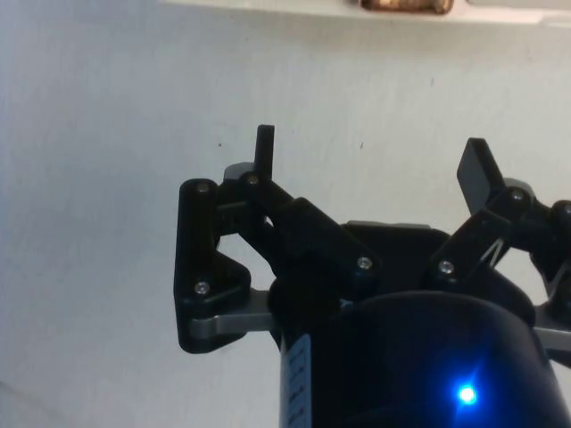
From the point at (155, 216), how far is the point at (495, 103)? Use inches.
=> 11.7 in
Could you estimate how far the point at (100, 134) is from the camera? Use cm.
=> 43.8 cm
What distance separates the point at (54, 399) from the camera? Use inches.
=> 22.9 in
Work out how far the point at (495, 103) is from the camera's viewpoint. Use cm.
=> 43.3 cm
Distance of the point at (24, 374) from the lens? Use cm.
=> 56.4 cm
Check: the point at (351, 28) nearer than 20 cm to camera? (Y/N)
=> N
